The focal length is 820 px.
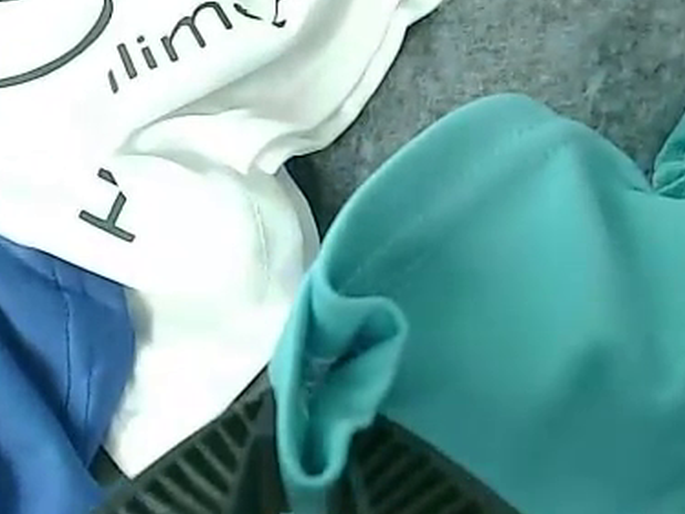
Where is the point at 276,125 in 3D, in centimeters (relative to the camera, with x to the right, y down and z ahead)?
(-1.8, -3.5, 22.3)

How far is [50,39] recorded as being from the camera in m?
0.24

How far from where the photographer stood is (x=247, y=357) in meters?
0.23

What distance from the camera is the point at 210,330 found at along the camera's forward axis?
0.23 meters

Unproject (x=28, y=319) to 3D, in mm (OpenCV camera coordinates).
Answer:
(-86, 17, 228)

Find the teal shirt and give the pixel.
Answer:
[627,344]

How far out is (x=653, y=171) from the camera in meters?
0.22

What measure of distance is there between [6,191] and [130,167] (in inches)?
1.68

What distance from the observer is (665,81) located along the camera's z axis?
8.72 inches

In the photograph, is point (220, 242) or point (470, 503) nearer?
point (470, 503)

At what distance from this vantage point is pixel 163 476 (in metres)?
0.11

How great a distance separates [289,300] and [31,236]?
0.07 metres

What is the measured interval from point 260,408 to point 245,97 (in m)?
0.12

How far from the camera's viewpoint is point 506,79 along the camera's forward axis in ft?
0.77

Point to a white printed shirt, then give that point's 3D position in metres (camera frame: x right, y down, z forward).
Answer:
(172,17), at (-0.046, -0.065, 0.226)

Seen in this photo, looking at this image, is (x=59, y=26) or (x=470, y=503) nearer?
(x=470, y=503)

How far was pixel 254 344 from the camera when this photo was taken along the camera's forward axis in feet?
0.76

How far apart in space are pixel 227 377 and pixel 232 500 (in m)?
0.13

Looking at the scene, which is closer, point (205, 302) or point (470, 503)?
point (470, 503)
